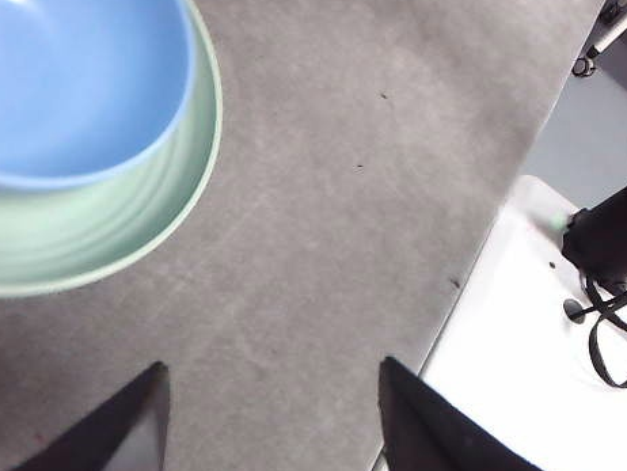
In the gripper's own frame, what is the left/right and up/down move toward the blue bowl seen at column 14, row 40? (in cm) Return JSON. Positive means left and down. Answer: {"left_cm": 11.8, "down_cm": -5.4}
What's the depth of the blue bowl in this frame? (in cm) Return JSON. Answer: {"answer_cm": 27.7}
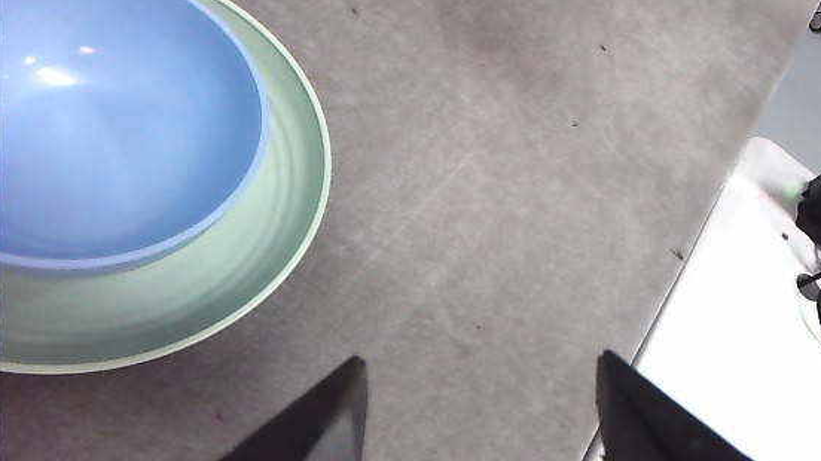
In the gripper's own frame, what is the left/right and up/down move toward the blue bowl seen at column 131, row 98? (in cm) Return JSON. Positive means left and down. Answer: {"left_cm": 15.7, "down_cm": -1.3}
What's the depth of the blue bowl in this frame? (in cm) Return JSON. Answer: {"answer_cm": 30.0}
